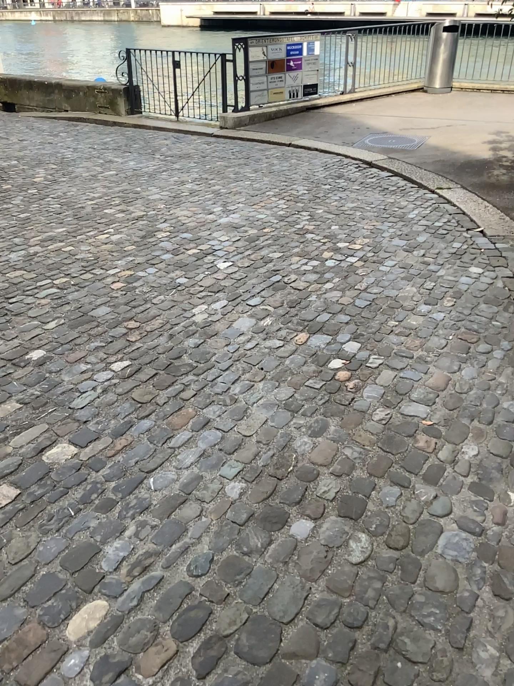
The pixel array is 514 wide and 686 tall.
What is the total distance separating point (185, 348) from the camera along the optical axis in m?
2.88

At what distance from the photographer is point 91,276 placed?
3721 mm

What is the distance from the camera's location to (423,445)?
7.29ft

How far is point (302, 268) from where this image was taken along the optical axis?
381 cm

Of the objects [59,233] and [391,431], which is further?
[59,233]

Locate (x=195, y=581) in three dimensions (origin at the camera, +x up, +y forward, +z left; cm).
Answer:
(-72, 167, 18)

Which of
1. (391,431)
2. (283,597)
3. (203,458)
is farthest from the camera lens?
(391,431)

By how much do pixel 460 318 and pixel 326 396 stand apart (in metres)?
1.12

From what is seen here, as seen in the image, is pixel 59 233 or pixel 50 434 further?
pixel 59 233

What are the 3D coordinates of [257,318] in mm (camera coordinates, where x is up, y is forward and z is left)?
(93, 3164, -6)

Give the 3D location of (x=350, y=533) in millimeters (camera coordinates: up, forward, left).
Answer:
(-639, 1839, -307)

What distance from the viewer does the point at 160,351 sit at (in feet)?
9.37

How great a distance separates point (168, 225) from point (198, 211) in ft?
1.34

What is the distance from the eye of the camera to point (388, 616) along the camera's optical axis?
1.58 m

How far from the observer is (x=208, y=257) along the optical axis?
398 centimetres

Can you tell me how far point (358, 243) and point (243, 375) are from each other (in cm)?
196

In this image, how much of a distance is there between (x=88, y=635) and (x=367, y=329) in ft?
6.67

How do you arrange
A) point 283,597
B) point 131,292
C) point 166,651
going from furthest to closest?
1. point 131,292
2. point 283,597
3. point 166,651

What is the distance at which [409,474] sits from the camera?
2.08 metres

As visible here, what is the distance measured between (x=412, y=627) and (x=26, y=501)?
130 centimetres

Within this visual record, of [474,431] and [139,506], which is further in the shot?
[474,431]

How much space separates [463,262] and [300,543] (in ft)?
9.07

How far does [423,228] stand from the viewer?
4.59 metres
